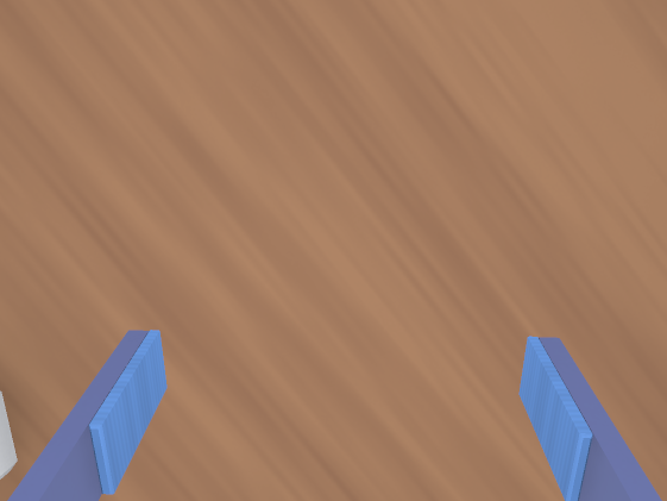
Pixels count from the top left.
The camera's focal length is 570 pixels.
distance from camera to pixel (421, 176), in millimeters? That's 163 mm.
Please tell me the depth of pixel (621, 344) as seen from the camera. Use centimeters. It's roughly 16.9 cm from the lens.
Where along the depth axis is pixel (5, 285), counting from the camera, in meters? It's about 0.161 m away.
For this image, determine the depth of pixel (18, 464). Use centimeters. Estimated at 16.5 cm.
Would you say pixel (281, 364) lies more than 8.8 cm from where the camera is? yes
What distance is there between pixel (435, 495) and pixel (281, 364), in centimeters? Estimated: 6.0 cm.
